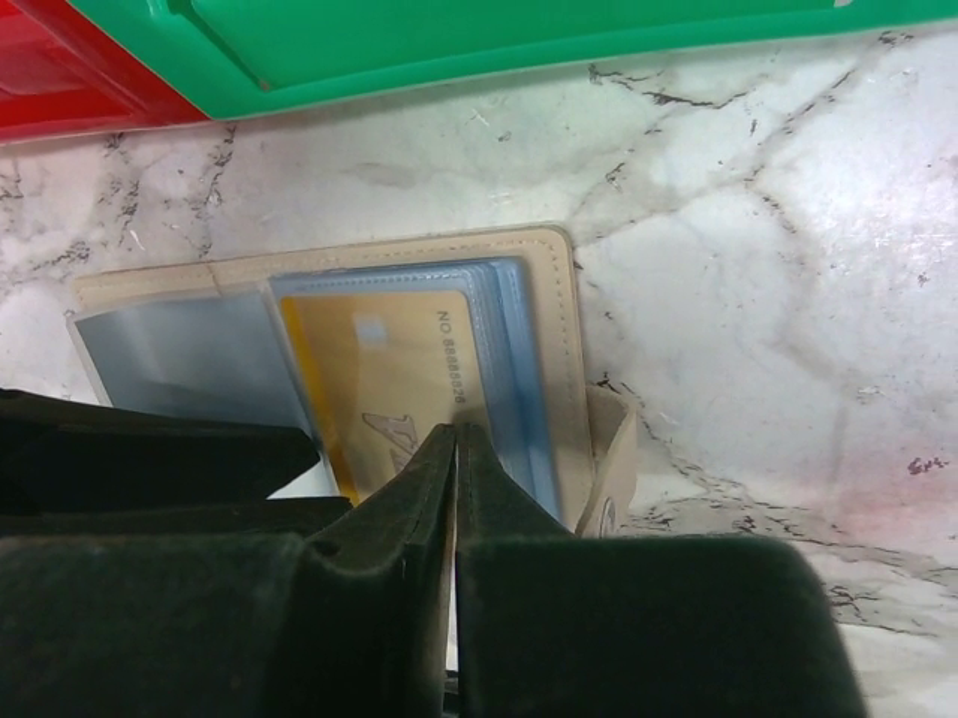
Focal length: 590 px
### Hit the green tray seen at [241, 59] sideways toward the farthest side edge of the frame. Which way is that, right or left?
right

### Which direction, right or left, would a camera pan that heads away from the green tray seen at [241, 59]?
right

